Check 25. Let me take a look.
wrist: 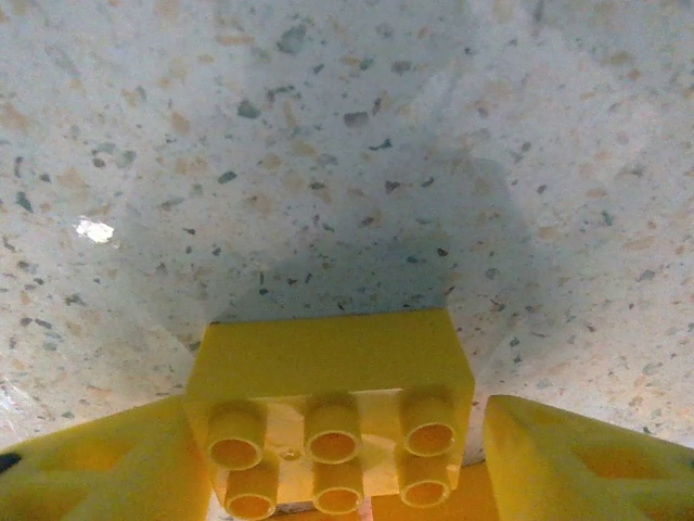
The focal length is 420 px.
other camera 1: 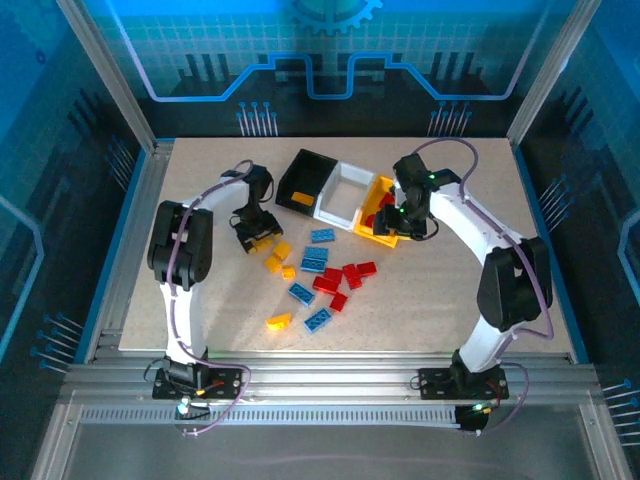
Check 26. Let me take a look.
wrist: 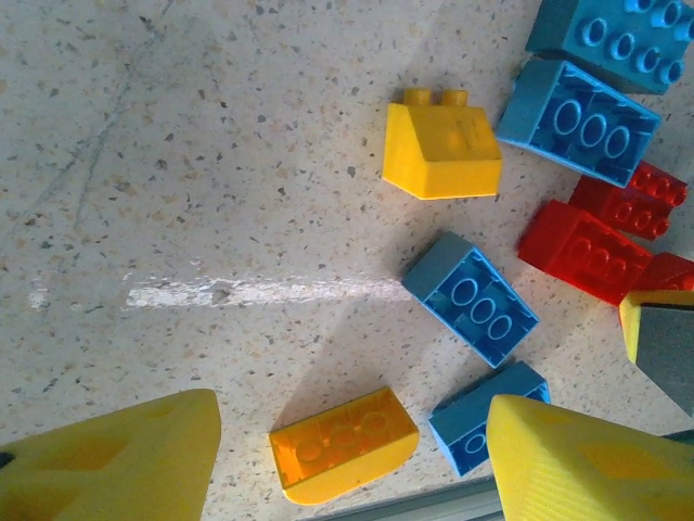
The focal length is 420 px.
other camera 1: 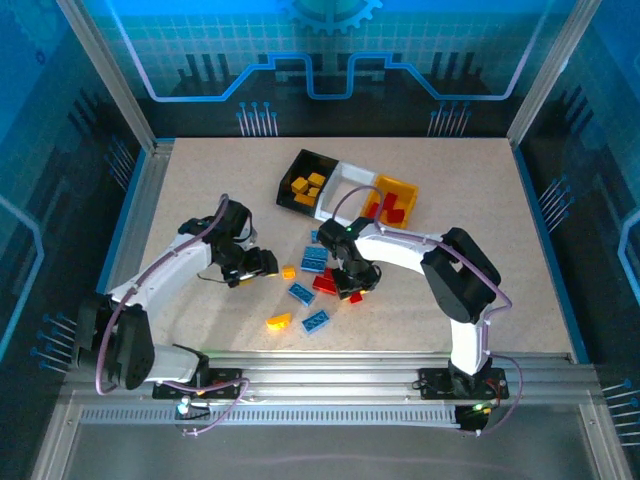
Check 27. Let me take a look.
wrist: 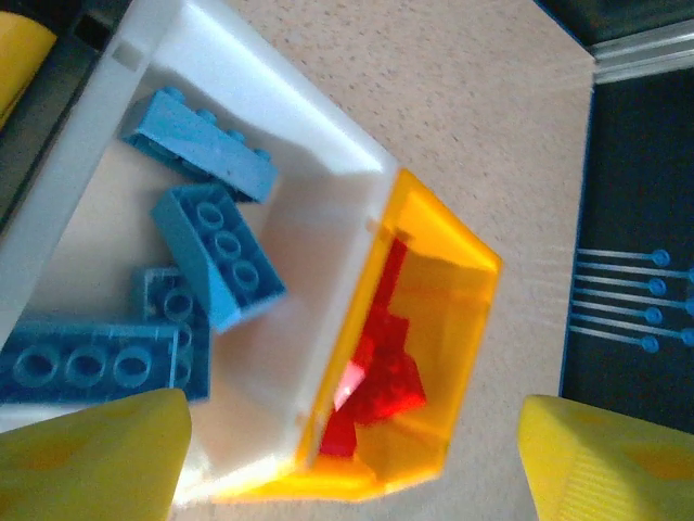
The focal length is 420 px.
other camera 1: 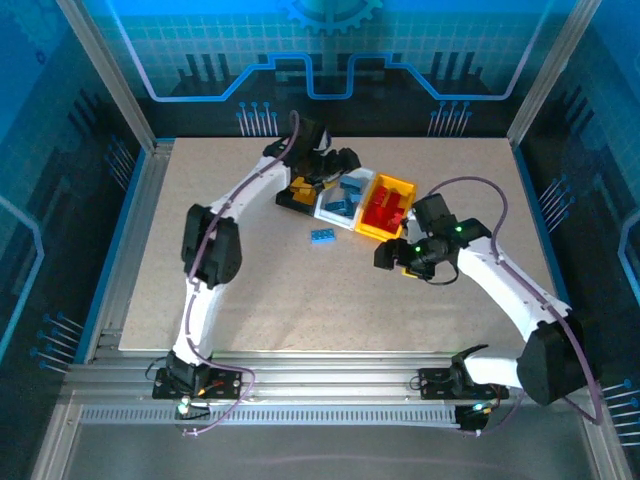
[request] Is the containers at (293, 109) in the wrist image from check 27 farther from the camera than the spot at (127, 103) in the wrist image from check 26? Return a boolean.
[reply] True
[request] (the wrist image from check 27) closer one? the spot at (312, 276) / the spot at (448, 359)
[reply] spot at (312, 276)
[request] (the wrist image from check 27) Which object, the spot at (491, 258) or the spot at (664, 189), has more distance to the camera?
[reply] spot at (664, 189)
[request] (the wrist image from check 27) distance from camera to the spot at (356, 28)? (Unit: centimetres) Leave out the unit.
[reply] 27.5
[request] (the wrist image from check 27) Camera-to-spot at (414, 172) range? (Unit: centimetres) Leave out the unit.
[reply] 32.9
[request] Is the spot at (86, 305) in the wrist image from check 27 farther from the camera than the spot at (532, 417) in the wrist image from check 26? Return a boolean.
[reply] True
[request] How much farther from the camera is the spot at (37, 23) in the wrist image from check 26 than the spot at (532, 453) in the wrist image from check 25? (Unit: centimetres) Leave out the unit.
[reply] 4.4
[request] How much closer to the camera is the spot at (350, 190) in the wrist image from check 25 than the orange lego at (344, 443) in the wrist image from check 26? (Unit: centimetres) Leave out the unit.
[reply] 11.8
